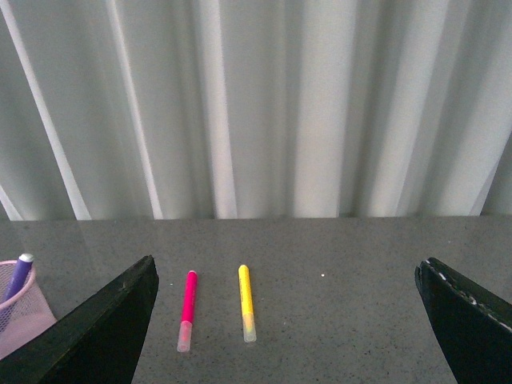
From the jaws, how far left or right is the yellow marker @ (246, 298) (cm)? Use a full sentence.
To line the gripper up with the yellow marker @ (246, 298), it needs to move 2.4 cm to the left.

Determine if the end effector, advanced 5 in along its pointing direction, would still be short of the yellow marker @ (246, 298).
Yes

